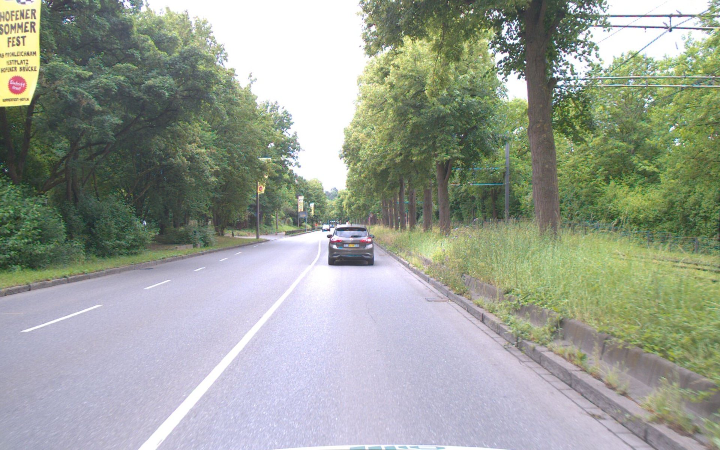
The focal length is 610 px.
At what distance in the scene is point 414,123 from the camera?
27.2 meters

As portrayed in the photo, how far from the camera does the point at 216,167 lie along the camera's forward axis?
38.1 m

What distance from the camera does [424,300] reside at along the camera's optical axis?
12.5 m

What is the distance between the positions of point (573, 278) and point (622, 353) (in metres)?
2.11

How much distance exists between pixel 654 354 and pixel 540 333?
204 cm

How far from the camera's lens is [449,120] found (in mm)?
26772

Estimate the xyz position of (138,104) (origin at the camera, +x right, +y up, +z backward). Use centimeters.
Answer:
(-826, 405, -2204)

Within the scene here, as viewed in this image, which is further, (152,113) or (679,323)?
(152,113)

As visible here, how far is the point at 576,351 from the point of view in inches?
251

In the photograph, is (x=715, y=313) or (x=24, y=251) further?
(x=24, y=251)

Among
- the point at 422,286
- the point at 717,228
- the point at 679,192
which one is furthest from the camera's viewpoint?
the point at 679,192

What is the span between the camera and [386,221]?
77821 millimetres

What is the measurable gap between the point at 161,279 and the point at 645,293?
14.8 m

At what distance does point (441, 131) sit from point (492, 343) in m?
19.7

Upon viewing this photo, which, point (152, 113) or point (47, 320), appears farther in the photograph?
point (152, 113)

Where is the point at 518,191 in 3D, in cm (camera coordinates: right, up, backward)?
(1709, 320, -6759)

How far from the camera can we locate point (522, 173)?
70.1m

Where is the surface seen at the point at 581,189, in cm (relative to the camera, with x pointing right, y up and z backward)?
(1856, 260, -5201)

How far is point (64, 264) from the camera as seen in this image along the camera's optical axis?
21891 millimetres

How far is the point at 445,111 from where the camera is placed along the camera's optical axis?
2631 cm

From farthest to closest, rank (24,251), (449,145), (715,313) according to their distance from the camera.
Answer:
(449,145) > (24,251) > (715,313)

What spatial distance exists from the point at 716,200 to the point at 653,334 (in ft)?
98.2

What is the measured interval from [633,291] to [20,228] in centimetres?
1805
